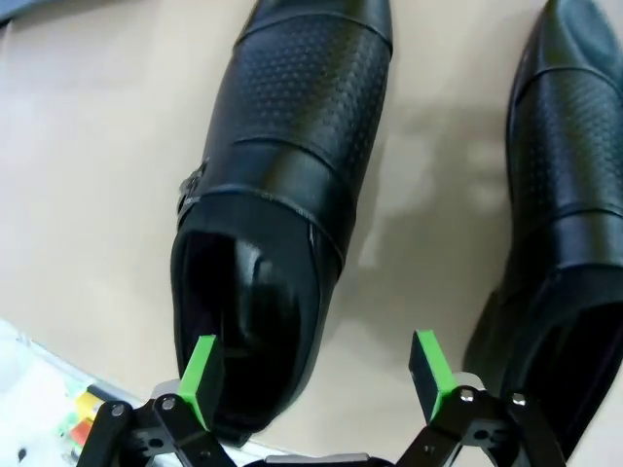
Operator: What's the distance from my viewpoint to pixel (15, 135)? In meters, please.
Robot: 0.250 meters
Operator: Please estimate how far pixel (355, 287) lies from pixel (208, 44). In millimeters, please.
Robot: 185 millimeters
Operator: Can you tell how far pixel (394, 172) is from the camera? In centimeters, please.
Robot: 19.8 centimeters
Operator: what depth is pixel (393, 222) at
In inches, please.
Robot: 8.1 inches
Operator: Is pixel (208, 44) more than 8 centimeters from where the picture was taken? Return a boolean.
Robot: true
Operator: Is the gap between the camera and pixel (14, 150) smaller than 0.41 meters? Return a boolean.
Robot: true
